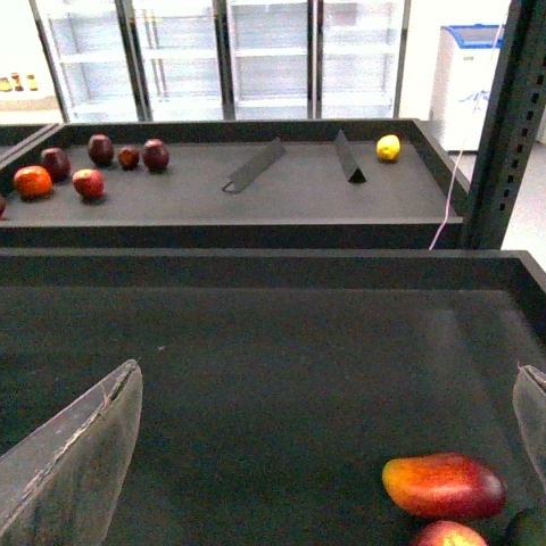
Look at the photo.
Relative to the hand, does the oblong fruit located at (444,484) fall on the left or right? Right.
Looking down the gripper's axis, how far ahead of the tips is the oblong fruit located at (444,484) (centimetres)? 21.7 centimetres.
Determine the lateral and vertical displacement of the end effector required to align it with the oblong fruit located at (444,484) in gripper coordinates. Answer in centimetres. 14.8 centimetres right, 34.2 centimetres down.
